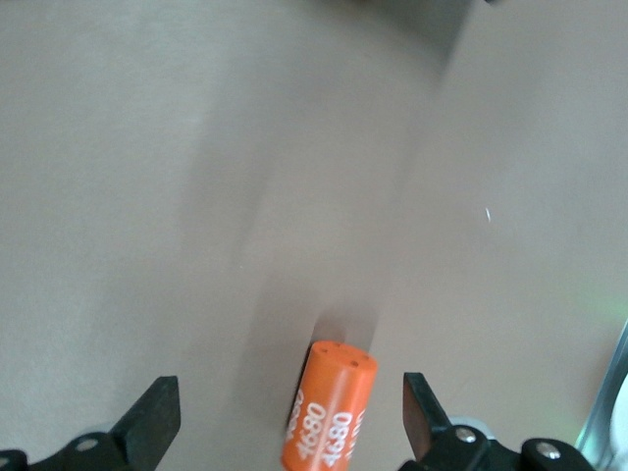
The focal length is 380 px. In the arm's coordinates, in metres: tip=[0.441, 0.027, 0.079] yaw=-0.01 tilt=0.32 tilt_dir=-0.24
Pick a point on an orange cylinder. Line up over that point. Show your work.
Orange cylinder: pixel (339, 373)
Where the gripper would land: (259, 314)
Gap right in the image ≈ 0.041 m
Gap up in the image ≈ -0.031 m
Image right, in the arm's axes = (cos(yaw), sin(yaw)) = (cos(-0.01), sin(-0.01)) = (1.000, -0.010)
Image up, in the arm's axes = (-sin(yaw), cos(yaw)) = (0.010, 1.000)
Move = gap right · image right + gap up · image up = 0.041 · (1.000, -0.010) + (-0.031) · (0.010, 1.000) = (0.041, -0.031) m
New position = tip + move = (0.441, 0.027) + (0.041, -0.031) = (0.482, -0.004) m
Distance to move = √(0.041² + (-0.031)²) = 0.051 m
Lined up to begin with (within 0.02 m)? 0.051 ≥ 0.02, so no
